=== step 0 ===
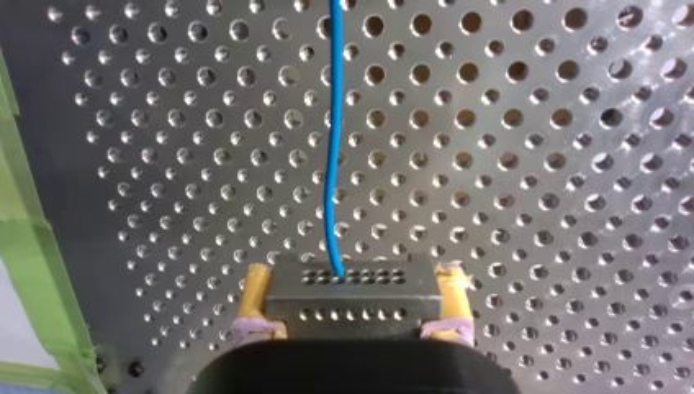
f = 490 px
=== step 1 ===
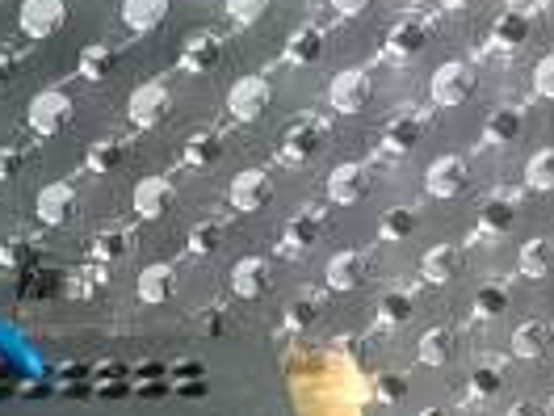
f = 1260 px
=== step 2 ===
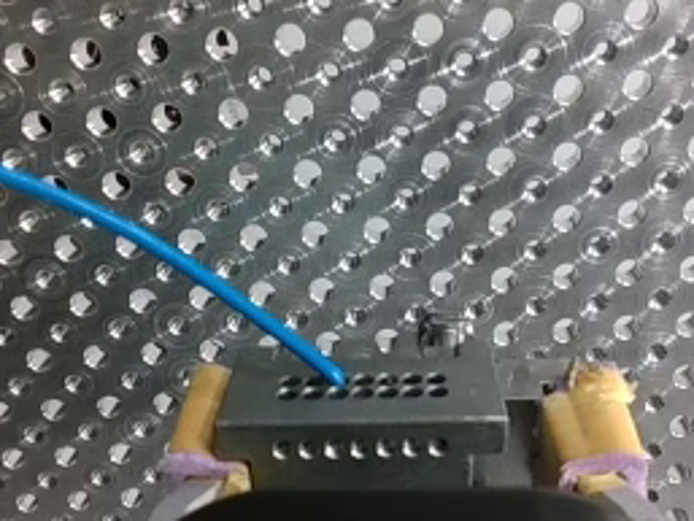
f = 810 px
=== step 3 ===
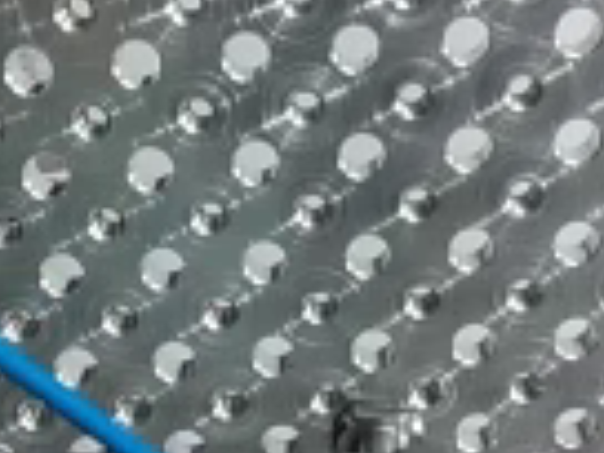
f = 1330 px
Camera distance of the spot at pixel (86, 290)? 263 millimetres
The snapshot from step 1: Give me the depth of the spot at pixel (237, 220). 266 millimetres
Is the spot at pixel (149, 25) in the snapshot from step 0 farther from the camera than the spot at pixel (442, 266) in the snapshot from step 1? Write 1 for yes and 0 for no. 0
